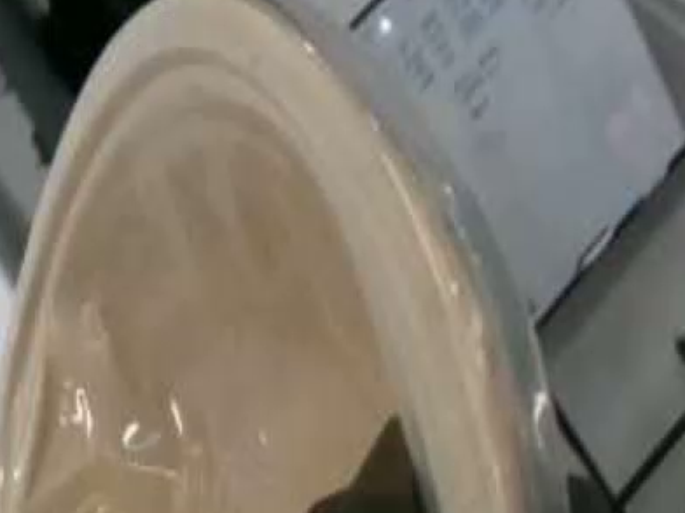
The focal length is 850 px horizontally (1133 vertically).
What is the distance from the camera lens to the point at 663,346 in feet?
8.61

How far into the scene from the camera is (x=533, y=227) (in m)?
2.62

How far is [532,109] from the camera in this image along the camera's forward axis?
265.0 cm

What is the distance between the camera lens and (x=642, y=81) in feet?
8.82

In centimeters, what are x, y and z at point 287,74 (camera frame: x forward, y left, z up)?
(13.1, 0.8, 2.0)

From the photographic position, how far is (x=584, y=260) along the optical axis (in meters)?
2.60

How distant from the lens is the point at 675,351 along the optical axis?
261.8 centimetres

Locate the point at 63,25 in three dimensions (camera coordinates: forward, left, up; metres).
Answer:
(0.776, 0.243, 0.149)

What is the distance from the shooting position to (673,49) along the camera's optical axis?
3.896 feet

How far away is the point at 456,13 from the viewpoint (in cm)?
266.5

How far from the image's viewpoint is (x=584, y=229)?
8.626ft

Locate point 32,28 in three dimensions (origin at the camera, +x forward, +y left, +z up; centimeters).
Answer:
(76.7, 26.8, 14.5)
